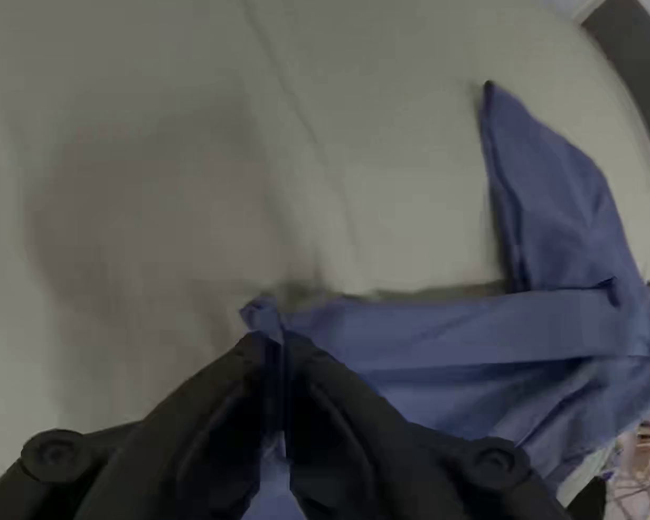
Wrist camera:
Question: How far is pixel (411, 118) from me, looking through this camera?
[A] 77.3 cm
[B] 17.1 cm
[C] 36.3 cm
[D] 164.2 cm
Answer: [B] 17.1 cm

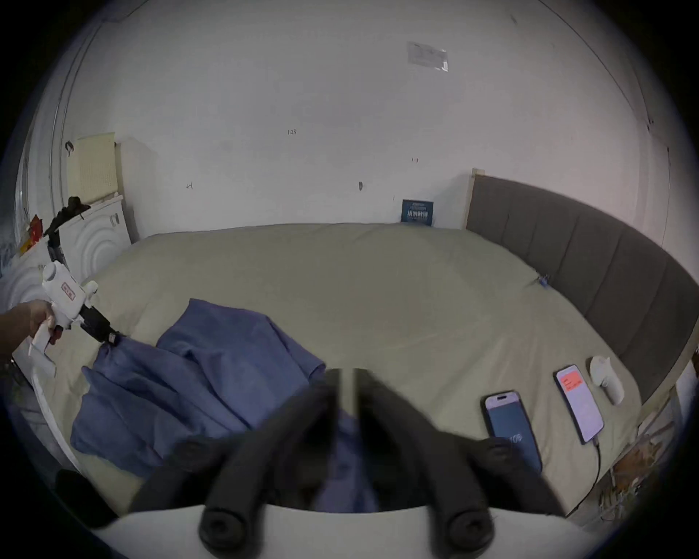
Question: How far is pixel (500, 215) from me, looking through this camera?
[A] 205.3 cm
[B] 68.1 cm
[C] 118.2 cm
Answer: [B] 68.1 cm

